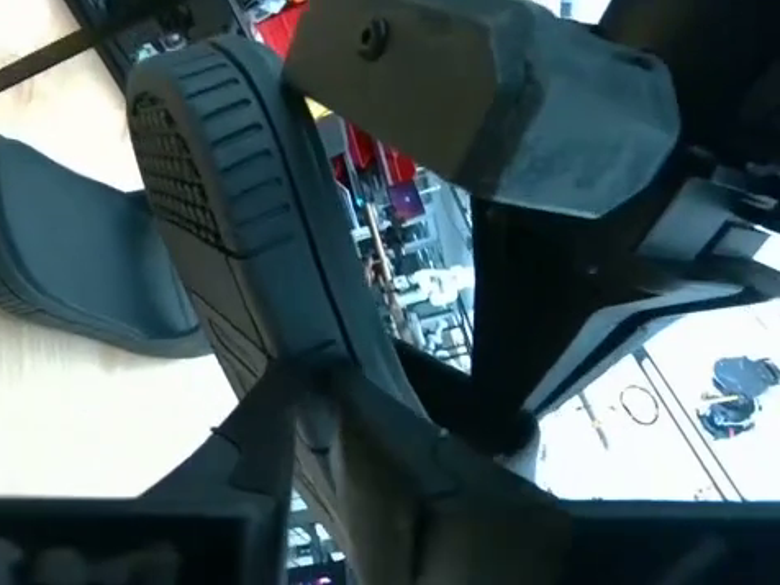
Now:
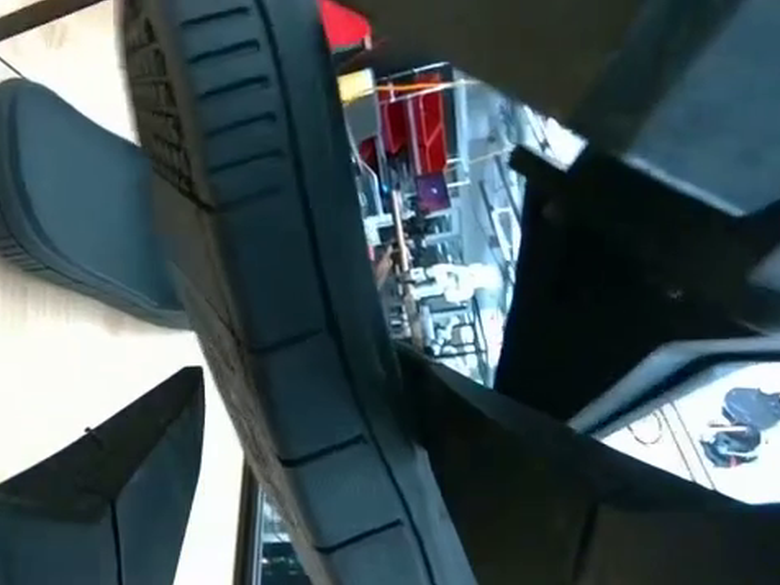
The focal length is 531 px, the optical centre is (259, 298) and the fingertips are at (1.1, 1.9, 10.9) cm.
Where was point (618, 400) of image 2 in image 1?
[569, 363]
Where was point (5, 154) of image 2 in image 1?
out of view
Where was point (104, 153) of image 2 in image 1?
[84, 198]
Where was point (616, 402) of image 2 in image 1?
[568, 365]
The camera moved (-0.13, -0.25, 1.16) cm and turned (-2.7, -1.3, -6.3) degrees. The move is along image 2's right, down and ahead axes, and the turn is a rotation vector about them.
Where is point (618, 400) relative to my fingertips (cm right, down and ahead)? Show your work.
Match in image 1: (569, 363)
Lens distortion: small
Corrected for the turn = (569, 363) rotated by (2.7, 1.3, 6.3) degrees = (576, 373)
Parallax in x = 576 - 618 = -42 px
Pixels from centre = 576 - 259 = 317 px
Depth = (focal length · move right - pixels from centre · move ahead) / parallax = (531 · (-0.13) - 317 · 1.16) / (-42) = (-69.03 - 367.72) / (-42) = -436.75 / (-42) = 10.4 cm
Right of the camera = (x - centre x) · depth / focal length = (618 - 259) · 10.4 / 531 = 7.0 cm
Down from the camera = (y - centre y) · depth / focal length = (400 - 298) · 10.4 / 531 = 2.0 cm
From the fingertips = (right, down, depth) - fingertips = (7.0, 2.0, 10.4) - (1.1, 1.9, 10.9) = (5.9, 0.1, -0.5) cm
Between the fingers? no
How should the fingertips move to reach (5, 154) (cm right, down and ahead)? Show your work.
Match in image 1: out of view, so can't triangulate
Depth by eye ≈ 18.6 cm
Right of the camera = (x - centre x) · depth / focal length = (5 - 259) · 18.6 / 531 = -8.9 cm
Down from the camera = (y - centre y) · depth / focal length = (154 - 298) · 18.6 / 531 = -5.0 cm
From the fingertips = (right, down, depth) - fingertips = (-8.9, -5.0, 18.6) - (1.1, 1.9, 10.9) = (-10.0, -6.9, 7.7) cm
Between the fingers? no
